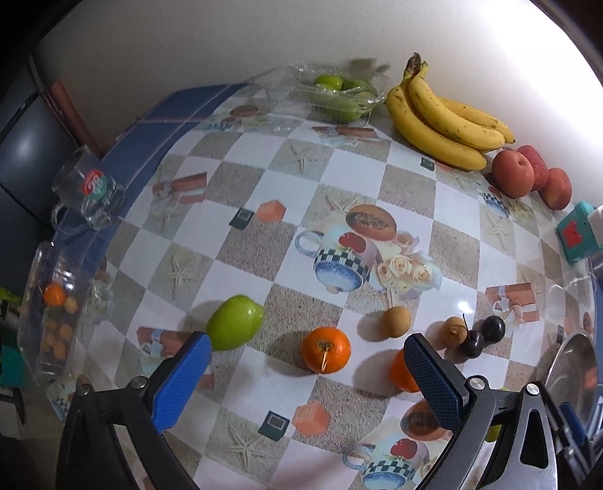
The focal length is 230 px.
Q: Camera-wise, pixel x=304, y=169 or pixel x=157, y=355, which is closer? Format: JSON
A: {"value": "pixel x=157, y=355"}
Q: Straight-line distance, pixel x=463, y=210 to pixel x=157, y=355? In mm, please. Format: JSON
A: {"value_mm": 370}
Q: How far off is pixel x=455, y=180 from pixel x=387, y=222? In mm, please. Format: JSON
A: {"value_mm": 130}
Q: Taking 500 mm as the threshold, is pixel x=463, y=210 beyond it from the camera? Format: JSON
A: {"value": false}
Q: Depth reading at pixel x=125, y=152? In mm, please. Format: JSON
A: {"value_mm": 322}
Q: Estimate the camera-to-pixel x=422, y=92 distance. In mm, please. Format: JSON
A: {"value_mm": 213}
